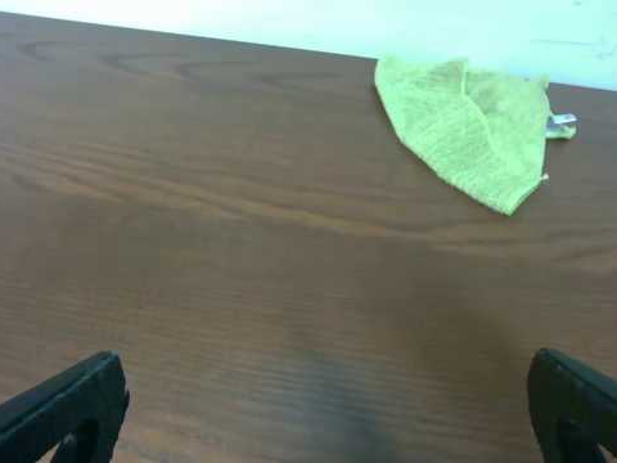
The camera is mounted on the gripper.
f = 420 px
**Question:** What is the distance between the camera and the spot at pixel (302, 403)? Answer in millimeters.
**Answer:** 231

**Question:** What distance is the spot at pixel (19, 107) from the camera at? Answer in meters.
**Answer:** 0.425

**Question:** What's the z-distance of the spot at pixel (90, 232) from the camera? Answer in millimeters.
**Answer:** 312

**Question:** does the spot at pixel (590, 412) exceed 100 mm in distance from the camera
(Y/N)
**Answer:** N

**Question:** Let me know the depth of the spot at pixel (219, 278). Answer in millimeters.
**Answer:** 289

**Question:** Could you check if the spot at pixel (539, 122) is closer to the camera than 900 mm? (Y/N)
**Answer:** Y

